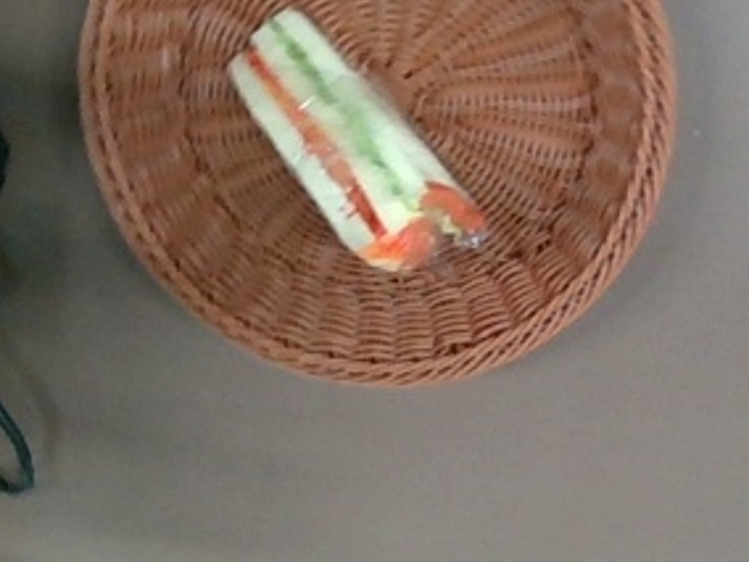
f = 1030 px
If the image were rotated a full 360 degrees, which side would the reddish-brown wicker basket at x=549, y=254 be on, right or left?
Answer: Right.
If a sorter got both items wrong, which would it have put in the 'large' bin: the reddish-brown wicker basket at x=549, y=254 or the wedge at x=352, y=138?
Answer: The wedge.
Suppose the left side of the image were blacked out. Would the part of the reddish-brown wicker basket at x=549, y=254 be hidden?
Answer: No.
